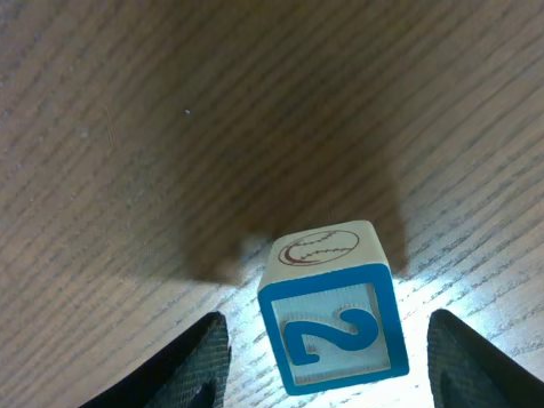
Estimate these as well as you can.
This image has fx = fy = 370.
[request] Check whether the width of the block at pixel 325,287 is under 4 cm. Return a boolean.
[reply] True
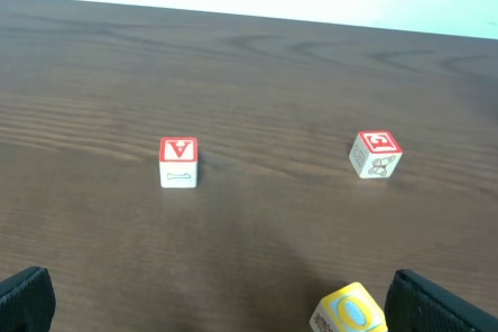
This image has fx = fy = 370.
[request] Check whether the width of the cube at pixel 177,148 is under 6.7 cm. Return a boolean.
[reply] True
